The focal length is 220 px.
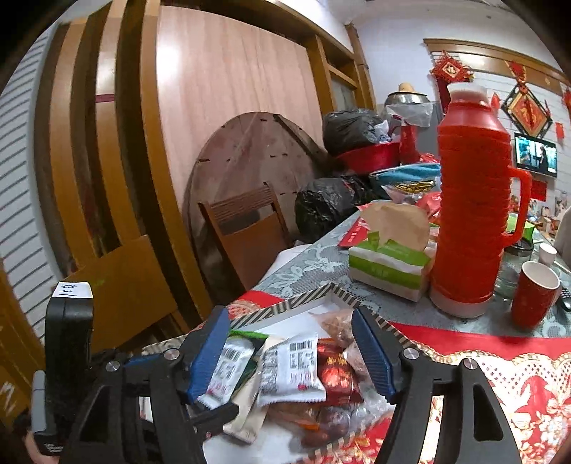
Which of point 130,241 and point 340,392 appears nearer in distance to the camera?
point 340,392

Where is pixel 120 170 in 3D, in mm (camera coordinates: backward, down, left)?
(-506, -257, 520)

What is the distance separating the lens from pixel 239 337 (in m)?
0.249

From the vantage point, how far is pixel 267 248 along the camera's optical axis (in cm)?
92.9

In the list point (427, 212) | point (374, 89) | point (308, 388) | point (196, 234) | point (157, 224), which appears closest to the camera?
point (308, 388)

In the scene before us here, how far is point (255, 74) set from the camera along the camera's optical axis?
1011 millimetres

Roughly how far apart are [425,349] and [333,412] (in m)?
0.157

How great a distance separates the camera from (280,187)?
1.210 meters

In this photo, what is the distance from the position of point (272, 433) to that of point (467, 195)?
0.365 metres

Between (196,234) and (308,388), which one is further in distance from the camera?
(196,234)

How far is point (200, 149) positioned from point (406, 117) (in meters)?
1.698

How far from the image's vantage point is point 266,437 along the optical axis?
166 mm

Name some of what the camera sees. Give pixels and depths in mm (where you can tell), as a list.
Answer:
- tall red thermos (471,200): 207 mm
- red cup (535,293)
- wooden chair (246,228): 867 mm
- green tissue box (389,264): 335 mm

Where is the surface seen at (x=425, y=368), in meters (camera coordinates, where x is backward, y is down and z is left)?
(-0.063, 0.044, -0.052)

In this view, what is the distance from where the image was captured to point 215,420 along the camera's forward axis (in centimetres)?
11.2

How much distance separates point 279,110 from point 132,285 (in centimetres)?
129.9

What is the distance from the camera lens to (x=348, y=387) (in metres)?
0.165

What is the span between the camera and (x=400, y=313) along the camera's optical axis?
310 millimetres
